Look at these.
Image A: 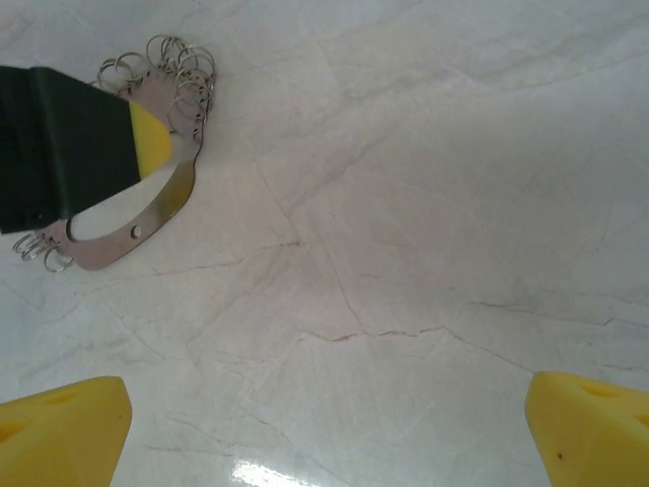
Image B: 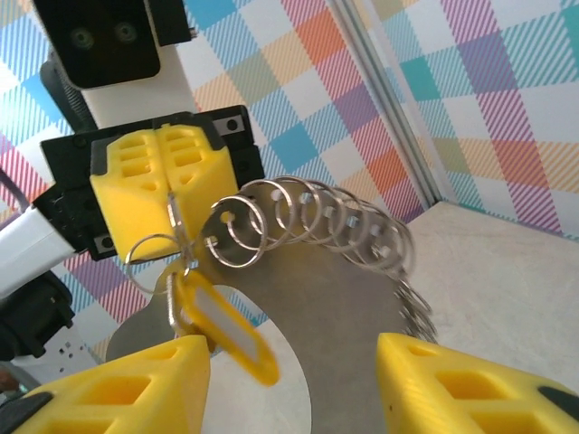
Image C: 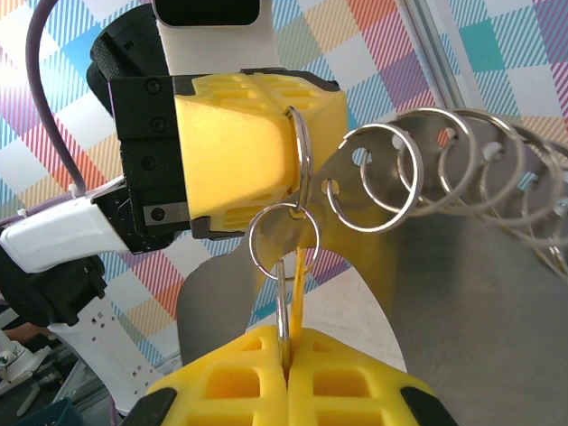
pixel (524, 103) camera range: 60.5 cm
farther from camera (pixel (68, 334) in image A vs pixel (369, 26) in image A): Pixel (68, 334) in image A
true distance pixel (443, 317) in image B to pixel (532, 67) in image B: 38.3 cm
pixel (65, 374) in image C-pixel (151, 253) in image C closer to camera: Pixel (151, 253) in image C
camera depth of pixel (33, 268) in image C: 36.6 cm
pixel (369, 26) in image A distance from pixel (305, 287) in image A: 14.4 cm
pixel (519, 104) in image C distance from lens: 61.4 cm
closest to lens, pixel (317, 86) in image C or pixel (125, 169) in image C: Pixel (317, 86) in image C
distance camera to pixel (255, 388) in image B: 66.2 cm
